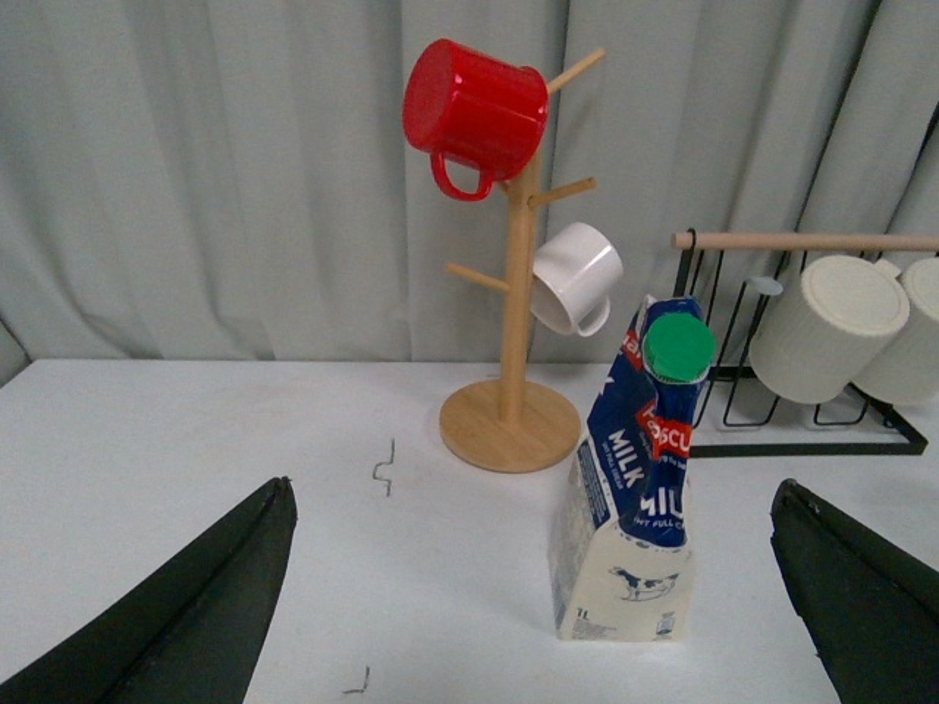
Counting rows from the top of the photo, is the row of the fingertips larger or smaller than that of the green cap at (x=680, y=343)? larger
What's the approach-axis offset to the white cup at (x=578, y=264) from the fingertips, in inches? 14.1
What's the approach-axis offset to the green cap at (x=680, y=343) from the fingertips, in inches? 6.0
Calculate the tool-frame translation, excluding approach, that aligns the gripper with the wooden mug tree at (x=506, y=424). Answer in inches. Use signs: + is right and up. [1.0, -9.3]
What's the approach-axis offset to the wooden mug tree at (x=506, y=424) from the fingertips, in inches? 13.4
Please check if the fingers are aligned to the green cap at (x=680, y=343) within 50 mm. no
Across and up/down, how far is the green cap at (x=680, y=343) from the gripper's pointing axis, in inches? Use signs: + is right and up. [3.4, -2.1]
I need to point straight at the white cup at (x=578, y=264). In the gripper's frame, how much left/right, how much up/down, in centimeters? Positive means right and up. [7.7, -9.4]
